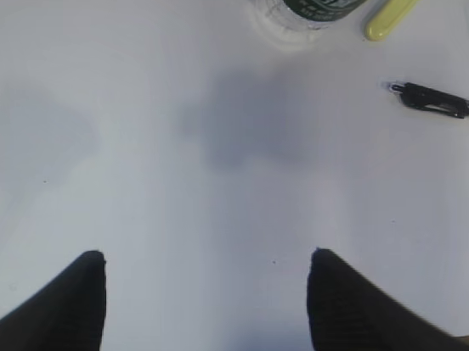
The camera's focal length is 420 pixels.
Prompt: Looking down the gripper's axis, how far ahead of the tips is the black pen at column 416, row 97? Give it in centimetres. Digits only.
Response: 18.8

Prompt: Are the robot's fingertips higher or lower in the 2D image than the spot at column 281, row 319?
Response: higher

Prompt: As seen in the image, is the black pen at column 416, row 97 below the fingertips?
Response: no

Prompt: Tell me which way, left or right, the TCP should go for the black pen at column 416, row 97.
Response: right

